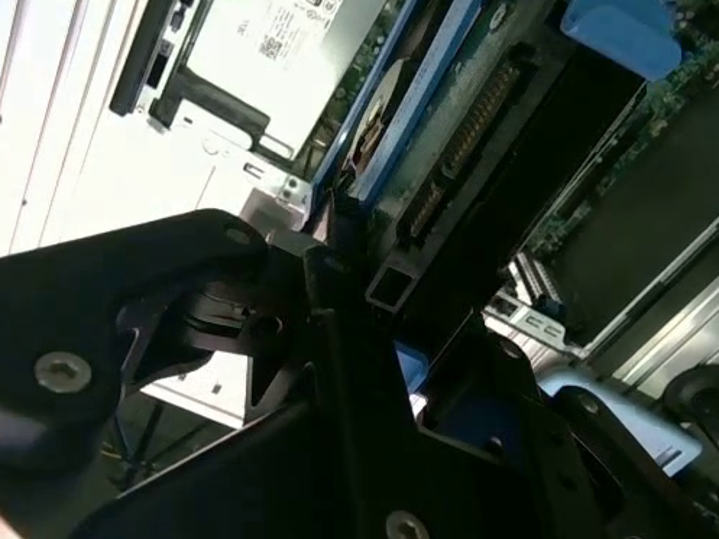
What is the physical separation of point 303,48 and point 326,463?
273 millimetres

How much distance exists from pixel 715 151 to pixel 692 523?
1.196 feet

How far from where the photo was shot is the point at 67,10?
44.8 centimetres

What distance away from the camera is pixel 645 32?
0.088 meters

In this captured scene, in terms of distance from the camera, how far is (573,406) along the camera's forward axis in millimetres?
117

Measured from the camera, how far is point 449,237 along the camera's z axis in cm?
11.0

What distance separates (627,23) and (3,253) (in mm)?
610

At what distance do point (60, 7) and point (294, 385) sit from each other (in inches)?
18.59

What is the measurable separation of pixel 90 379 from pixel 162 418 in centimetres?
174.8

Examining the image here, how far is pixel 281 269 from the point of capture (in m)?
0.116

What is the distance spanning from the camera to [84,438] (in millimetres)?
65

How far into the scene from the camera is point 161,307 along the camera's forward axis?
0.092 meters

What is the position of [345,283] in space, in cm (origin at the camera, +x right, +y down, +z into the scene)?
(-0.3, 0.3, 11.0)

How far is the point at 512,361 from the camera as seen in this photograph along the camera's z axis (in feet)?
0.393

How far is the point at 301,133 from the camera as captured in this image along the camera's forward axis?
1.082 feet

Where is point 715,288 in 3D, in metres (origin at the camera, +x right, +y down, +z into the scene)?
(0.352, 0.019, 0.565)

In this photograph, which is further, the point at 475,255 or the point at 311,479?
the point at 475,255

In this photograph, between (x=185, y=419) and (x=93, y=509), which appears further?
(x=185, y=419)

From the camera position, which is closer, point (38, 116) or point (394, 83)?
point (394, 83)

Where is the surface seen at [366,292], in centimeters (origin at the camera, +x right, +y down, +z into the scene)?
(0.1, 0.5, 11.5)

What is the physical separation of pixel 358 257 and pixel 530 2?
0.059m

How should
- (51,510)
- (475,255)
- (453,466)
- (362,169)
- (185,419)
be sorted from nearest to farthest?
(51,510), (453,466), (475,255), (362,169), (185,419)

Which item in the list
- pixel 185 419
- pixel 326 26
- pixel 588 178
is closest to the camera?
pixel 326 26
